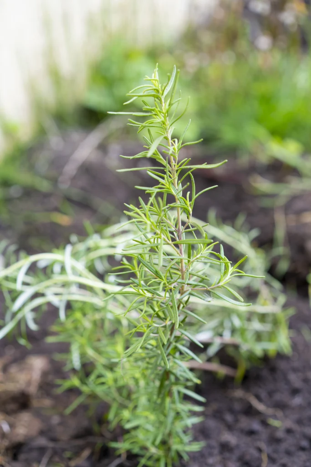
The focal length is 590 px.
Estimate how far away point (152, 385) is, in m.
0.46
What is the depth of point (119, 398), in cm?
52.9
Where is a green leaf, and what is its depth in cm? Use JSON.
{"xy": [230, 299], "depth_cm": 37.4}
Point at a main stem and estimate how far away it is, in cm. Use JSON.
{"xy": [175, 186], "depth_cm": 38.4}
